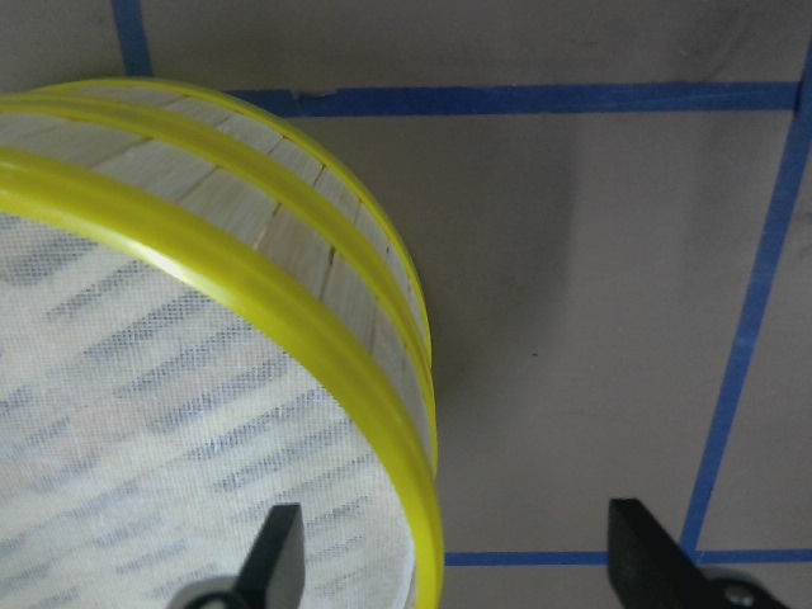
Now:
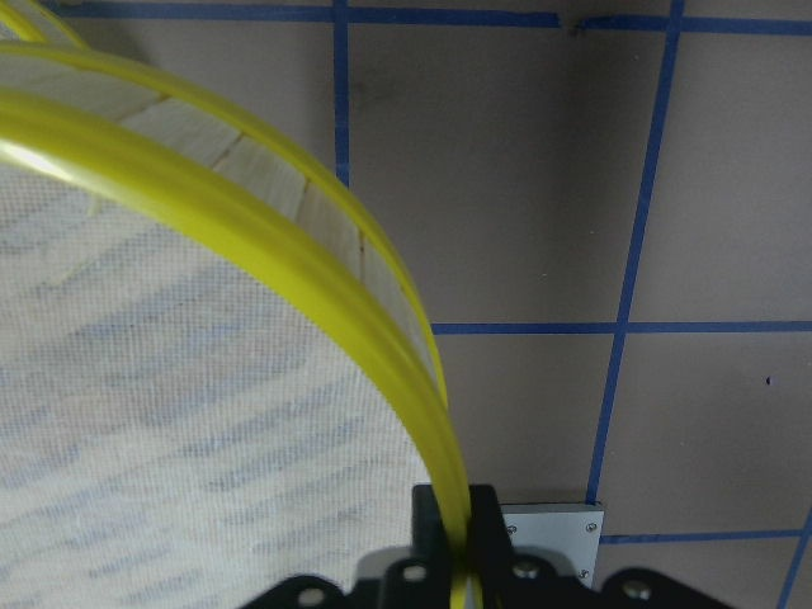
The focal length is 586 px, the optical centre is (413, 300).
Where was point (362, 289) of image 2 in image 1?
moved
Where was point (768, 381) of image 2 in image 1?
out of view
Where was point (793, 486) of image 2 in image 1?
out of view
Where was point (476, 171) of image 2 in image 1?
out of view
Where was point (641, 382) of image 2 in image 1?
out of view
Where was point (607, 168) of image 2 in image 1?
out of view
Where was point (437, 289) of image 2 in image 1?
out of view
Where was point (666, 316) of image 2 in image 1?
out of view
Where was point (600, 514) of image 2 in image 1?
out of view
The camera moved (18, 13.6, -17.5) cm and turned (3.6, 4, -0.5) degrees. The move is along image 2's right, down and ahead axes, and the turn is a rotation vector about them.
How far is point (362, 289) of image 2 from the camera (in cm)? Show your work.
In image 1: it moved, so can't triangulate
Depth ≈ 11.4 cm
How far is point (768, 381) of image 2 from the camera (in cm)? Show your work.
In image 1: out of view, so can't triangulate
Depth ≈ 53.2 cm
